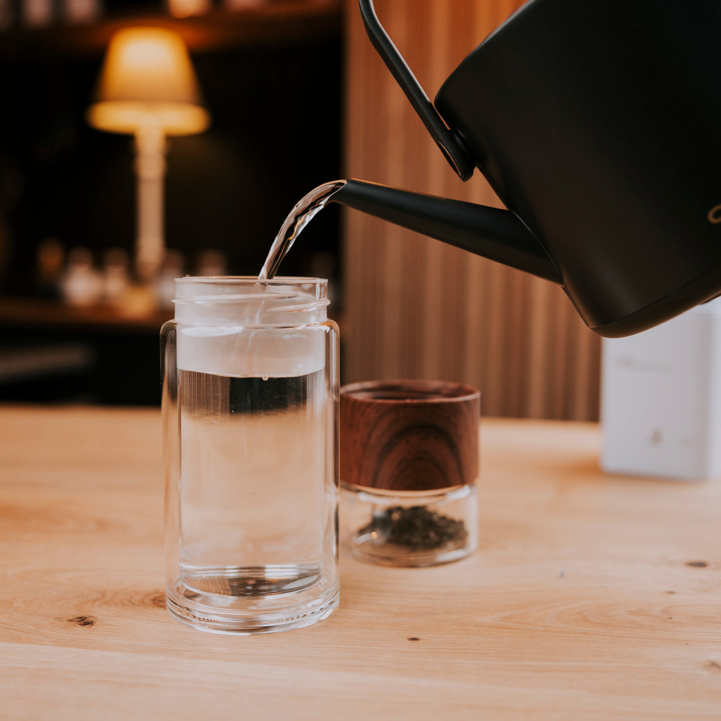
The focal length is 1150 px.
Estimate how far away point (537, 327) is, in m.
1.62
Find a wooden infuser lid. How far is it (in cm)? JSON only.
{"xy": [409, 434], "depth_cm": 54.7}
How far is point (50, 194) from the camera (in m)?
2.16
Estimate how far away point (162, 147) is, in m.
2.00
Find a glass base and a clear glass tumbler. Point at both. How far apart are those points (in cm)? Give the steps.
Glass base: at (250, 608), depth ≈ 47.5 cm
Clear glass tumbler: at (251, 453), depth ≈ 48.2 cm
Offset in the image plane ≈ 6.4 cm
Depth offset = 48.2 - 47.5 = 0.7 cm
Total distance = √(offset in the image plane² + depth offset²) = √(6.4² + 0.7²) = 6.4 cm
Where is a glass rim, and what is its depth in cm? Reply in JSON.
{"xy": [252, 279], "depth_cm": 47.1}
